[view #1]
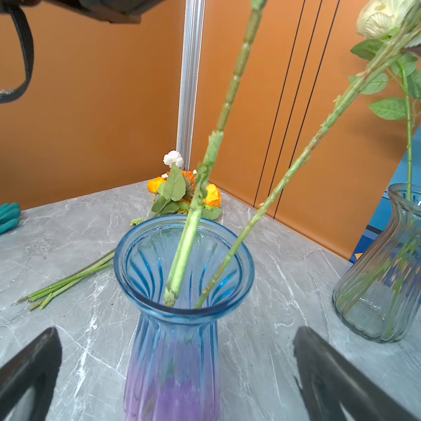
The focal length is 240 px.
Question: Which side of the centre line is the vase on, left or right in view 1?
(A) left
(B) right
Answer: (B) right

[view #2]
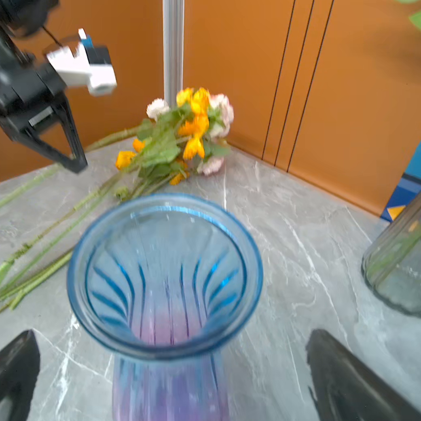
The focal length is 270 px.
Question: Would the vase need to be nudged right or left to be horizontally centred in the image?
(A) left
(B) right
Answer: (B) right

